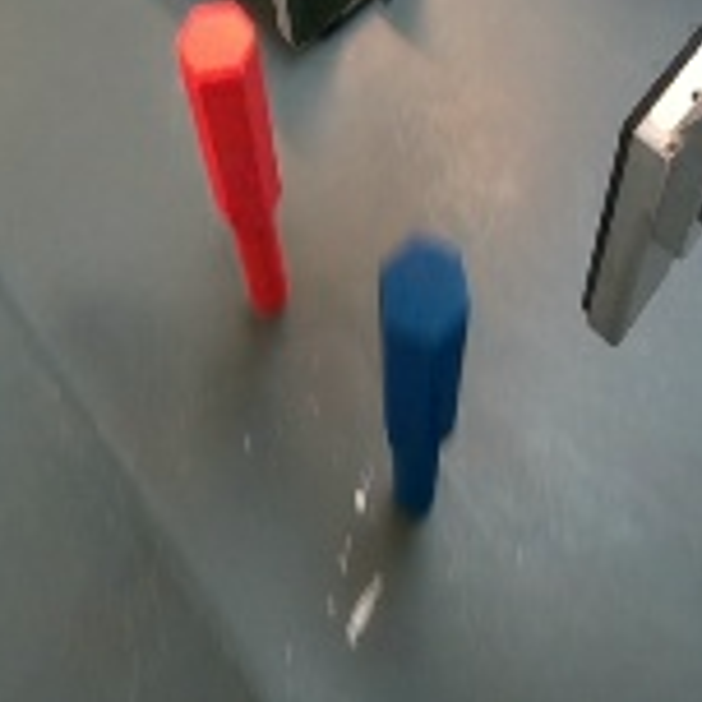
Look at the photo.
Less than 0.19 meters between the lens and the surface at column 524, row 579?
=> No
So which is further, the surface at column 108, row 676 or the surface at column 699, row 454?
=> The surface at column 699, row 454
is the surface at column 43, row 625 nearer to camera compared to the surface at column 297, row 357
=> Yes
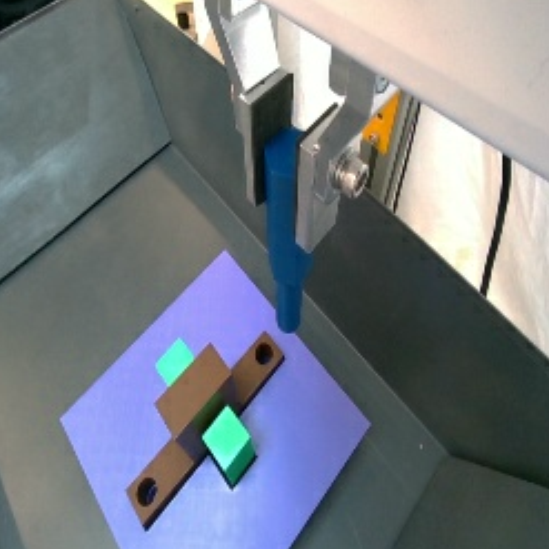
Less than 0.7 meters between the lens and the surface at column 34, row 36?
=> Yes
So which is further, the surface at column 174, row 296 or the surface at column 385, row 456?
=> The surface at column 174, row 296
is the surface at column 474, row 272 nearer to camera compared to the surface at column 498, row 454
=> No
